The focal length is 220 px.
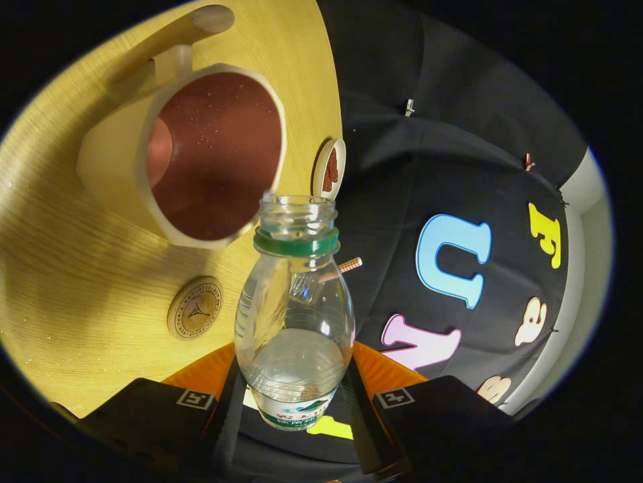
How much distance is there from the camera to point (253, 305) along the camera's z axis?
87 millimetres

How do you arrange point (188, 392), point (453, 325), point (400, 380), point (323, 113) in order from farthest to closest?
point (453, 325) → point (323, 113) → point (400, 380) → point (188, 392)

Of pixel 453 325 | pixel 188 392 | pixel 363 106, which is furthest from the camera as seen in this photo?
pixel 363 106

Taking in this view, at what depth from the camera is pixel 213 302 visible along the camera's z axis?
25.5 centimetres

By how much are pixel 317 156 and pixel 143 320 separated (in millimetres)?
488

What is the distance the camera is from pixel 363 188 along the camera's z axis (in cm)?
73.8

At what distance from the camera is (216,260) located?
25.5 cm

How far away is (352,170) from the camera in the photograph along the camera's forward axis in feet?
2.529

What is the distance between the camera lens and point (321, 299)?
88 millimetres

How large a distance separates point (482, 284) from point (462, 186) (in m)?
0.418

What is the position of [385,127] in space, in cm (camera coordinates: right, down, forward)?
(28.7, -55.5, 79.0)

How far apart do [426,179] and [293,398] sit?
33.07 inches

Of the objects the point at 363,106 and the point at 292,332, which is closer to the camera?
the point at 292,332

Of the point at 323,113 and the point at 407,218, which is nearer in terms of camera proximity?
the point at 323,113

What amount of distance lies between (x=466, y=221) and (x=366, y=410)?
793 mm

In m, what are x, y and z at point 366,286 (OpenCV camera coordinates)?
(0.134, 0.151, 0.627)

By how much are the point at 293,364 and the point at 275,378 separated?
0.014 m

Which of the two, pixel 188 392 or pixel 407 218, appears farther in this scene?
pixel 407 218

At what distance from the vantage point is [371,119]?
2.594 ft

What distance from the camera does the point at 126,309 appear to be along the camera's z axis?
0.435ft

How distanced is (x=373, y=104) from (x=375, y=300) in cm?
88.8

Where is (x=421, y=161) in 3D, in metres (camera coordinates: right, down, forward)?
(0.405, -0.363, 0.756)

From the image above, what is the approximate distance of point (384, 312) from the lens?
597mm
